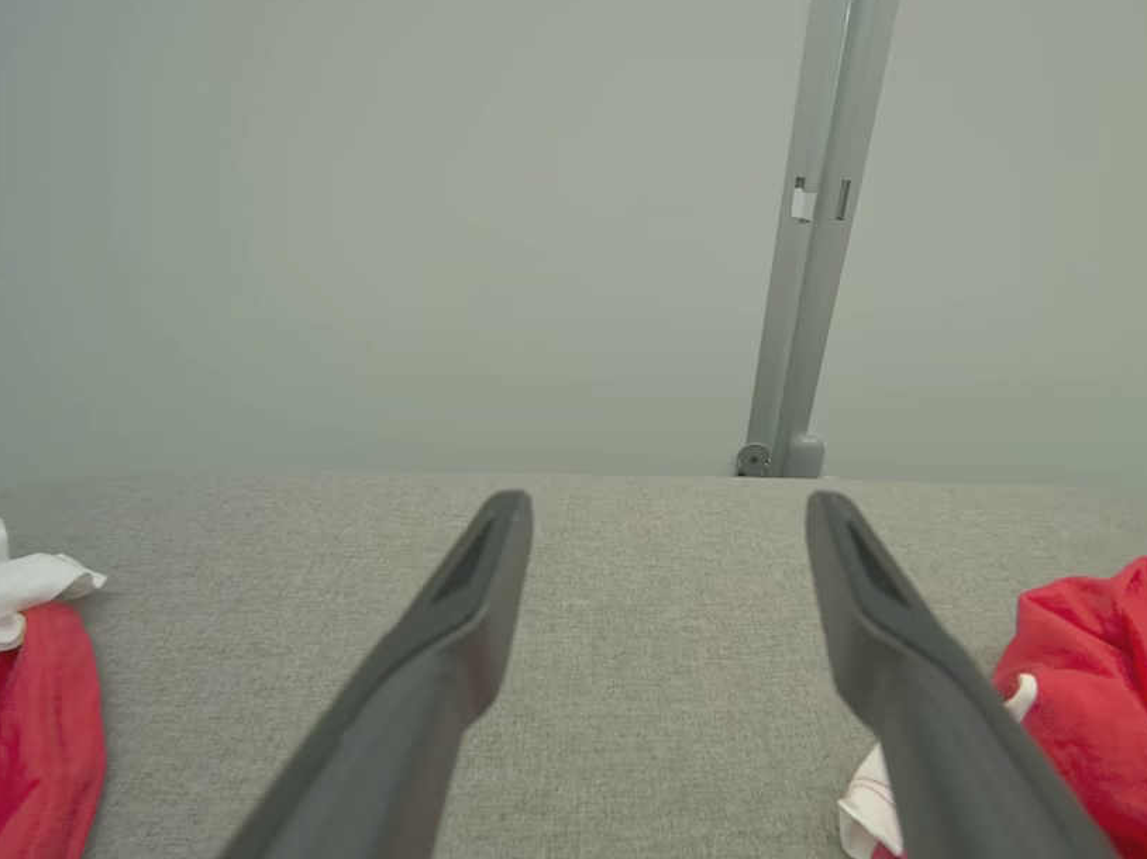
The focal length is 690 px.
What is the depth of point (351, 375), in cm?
66.0
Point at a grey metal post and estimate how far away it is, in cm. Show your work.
Position in the image: (812, 230)
Edges: (776, 226), (849, 238)
Size in the image = √((849 - 776)² + (238 - 226)²) = 74 px
Actual size ≈ 7.1 cm
Distance = focal length × actual size / size in the image = 690 × 7.1 / 74 = 66.2 cm
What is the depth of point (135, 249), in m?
0.587
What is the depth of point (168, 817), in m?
0.206
